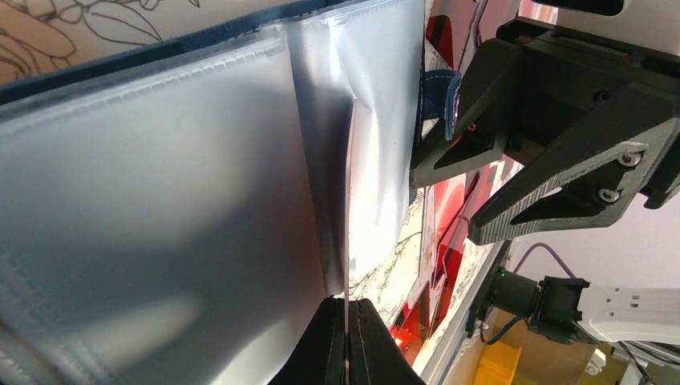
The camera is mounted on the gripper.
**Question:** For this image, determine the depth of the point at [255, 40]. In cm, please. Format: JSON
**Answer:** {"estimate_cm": 7.0}

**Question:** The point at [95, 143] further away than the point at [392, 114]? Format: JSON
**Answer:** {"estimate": false}

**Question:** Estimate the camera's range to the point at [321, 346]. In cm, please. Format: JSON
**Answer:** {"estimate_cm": 6.6}

